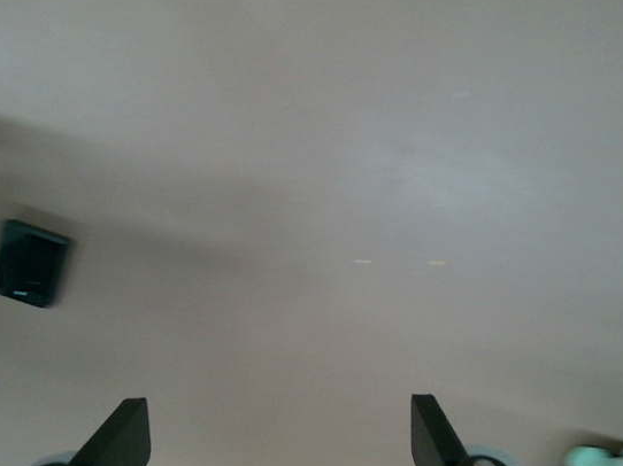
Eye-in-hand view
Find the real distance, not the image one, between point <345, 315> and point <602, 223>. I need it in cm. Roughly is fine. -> About 30 cm
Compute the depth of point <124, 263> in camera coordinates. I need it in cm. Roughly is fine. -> About 50 cm
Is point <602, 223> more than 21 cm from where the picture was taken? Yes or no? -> Yes
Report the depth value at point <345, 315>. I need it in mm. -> About 498 mm
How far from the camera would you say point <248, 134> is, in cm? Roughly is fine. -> About 47 cm
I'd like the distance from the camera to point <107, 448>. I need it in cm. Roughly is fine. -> About 12 cm
